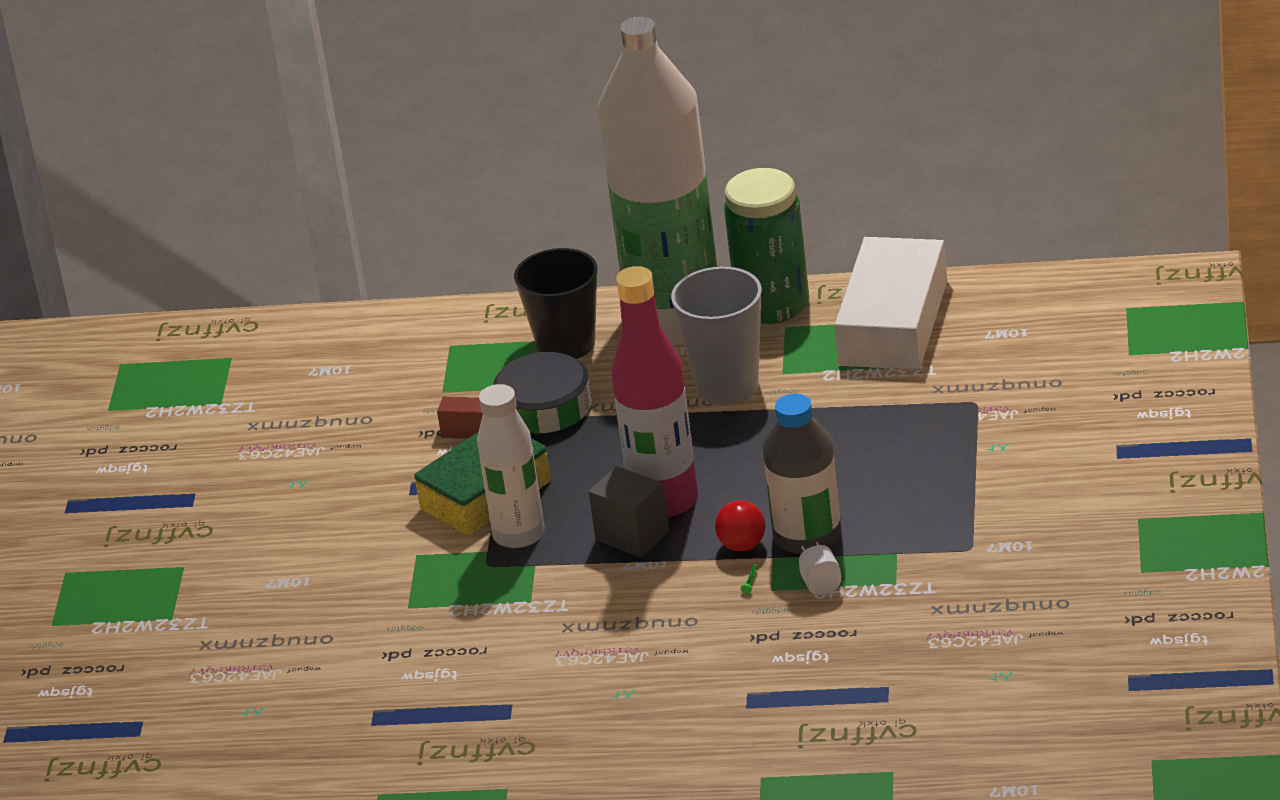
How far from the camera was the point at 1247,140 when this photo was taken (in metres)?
5.044

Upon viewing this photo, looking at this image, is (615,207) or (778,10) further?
(778,10)

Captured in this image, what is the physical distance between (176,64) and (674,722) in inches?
106.96

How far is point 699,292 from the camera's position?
3.831 metres

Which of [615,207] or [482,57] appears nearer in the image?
[615,207]

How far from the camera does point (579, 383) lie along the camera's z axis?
12.538 ft

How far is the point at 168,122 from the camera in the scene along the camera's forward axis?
19.355ft

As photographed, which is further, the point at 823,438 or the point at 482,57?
the point at 482,57

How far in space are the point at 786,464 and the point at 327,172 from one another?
161.7cm

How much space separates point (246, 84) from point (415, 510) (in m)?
2.290

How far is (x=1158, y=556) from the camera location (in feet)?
11.792

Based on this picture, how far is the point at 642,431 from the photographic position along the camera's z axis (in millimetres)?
3657

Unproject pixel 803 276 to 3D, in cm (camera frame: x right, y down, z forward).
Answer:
(14.8, -11.2, 391.2)

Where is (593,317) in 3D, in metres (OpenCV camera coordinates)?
(-0.042, -0.074, 3.902)

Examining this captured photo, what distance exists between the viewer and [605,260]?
5513mm

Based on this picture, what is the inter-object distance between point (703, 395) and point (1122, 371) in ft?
1.213

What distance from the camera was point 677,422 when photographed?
3661 millimetres
